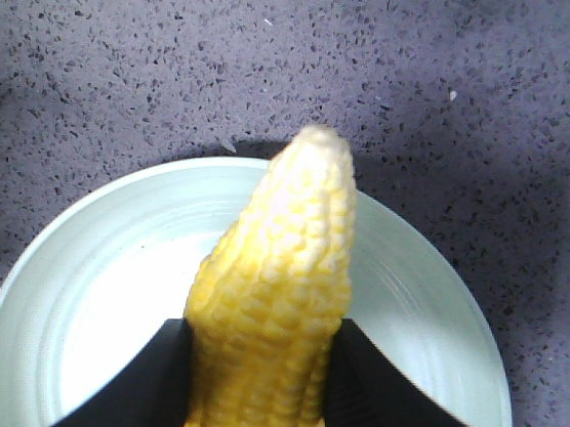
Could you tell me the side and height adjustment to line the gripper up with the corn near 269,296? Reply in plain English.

0.1 inches to the right and 0.8 inches up, roughly.

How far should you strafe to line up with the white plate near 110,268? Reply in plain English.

It comes to 2.3 inches to the left.

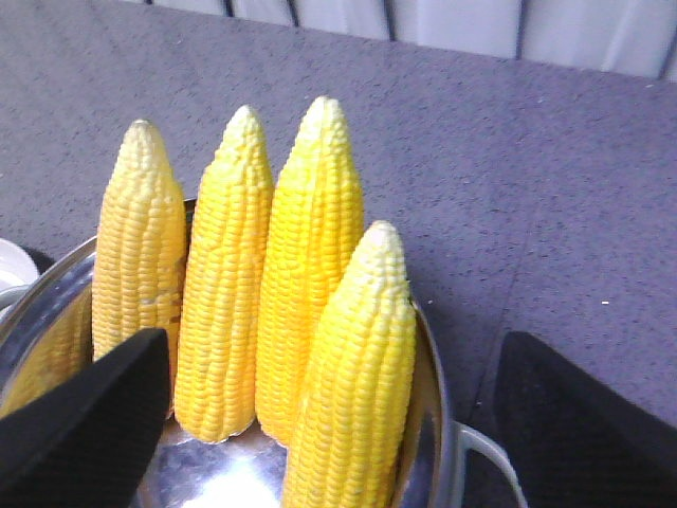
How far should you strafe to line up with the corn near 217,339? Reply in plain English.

It comes to 2.4 inches to the left.

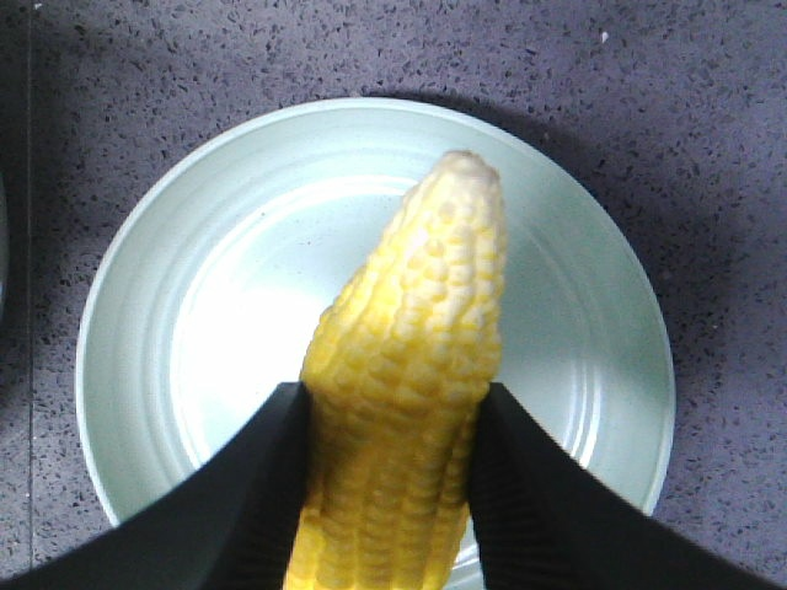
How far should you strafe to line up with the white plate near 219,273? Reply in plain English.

It comes to 2.4 inches to the left.

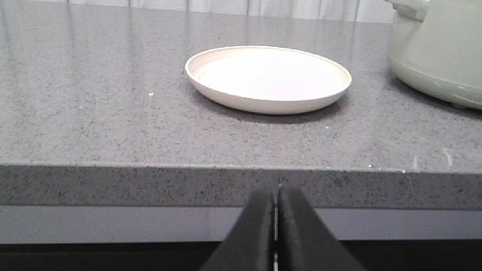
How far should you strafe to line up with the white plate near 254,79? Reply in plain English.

It comes to 0.6 inches to the left.

